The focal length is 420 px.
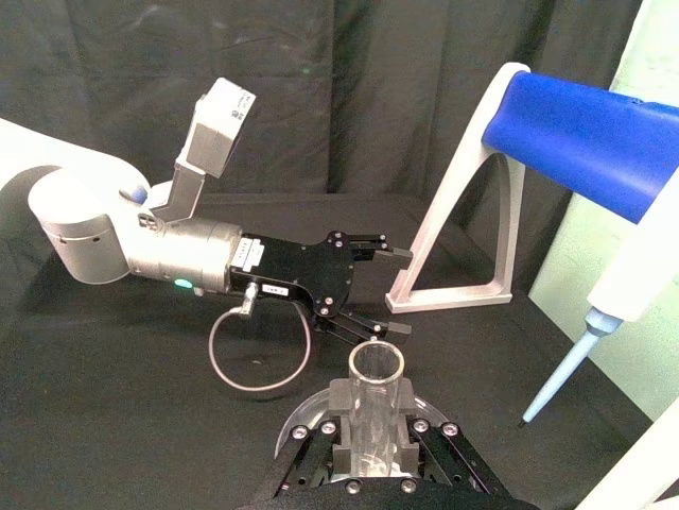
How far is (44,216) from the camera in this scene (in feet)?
0.961

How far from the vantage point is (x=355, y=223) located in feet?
2.290

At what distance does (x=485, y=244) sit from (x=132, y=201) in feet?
2.443

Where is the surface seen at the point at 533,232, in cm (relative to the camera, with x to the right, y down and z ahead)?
(40.7, -5.0, 87.1)

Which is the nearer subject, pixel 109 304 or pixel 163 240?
pixel 163 240

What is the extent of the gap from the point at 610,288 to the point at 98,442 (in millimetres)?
371

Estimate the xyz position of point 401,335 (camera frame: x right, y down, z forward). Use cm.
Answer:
(4.9, 6.2, 32.6)

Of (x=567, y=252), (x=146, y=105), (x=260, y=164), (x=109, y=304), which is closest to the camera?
(x=109, y=304)

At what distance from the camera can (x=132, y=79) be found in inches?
25.04

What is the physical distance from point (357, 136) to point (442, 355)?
453 millimetres

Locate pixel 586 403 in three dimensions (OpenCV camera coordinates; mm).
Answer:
(240, 142, 401)

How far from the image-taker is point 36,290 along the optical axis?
1.505ft

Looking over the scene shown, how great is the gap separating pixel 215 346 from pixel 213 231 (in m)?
0.142

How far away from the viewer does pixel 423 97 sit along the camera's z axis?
730mm

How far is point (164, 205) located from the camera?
11.25 inches

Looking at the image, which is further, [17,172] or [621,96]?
[17,172]

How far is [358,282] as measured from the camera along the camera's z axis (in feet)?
1.777

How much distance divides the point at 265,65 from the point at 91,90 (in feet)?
0.884

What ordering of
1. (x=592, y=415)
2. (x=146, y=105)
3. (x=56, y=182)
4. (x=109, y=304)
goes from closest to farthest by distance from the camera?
1. (x=56, y=182)
2. (x=592, y=415)
3. (x=109, y=304)
4. (x=146, y=105)

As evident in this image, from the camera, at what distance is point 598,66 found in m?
0.707

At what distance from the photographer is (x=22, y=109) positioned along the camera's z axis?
25.10 inches

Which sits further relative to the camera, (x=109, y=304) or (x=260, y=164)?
(x=260, y=164)

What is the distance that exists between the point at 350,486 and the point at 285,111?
67.0cm
